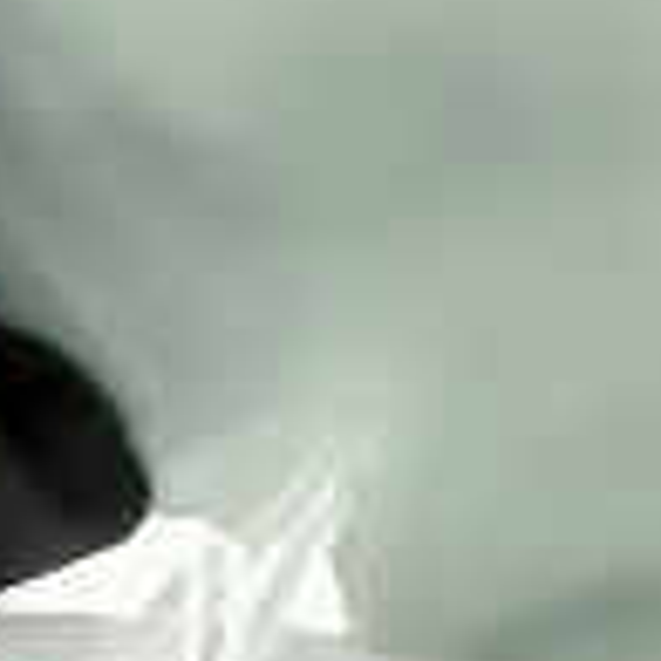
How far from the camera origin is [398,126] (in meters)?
0.153

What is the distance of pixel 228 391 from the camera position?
17.8cm

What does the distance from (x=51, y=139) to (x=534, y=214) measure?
0.176 ft

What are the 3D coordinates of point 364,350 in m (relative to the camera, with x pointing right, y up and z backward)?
(0.003, -0.002, -0.168)

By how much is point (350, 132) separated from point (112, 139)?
2.8cm

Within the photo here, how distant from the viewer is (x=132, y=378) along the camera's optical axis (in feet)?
0.601

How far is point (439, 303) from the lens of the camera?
161 mm

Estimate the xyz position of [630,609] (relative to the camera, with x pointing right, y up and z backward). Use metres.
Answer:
(0.031, -0.030, -0.170)

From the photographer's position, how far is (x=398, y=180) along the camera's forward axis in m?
0.156

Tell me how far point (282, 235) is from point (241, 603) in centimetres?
5.3

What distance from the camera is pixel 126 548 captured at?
19.9 centimetres

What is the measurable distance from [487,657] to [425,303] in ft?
0.150

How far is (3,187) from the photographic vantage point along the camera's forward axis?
17.7cm

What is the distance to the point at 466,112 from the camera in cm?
15.0

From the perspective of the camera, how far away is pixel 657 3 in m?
0.138

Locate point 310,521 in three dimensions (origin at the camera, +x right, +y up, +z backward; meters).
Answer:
(-0.002, -0.022, -0.183)

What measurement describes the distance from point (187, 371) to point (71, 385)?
0.057ft

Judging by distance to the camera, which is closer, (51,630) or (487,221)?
(487,221)
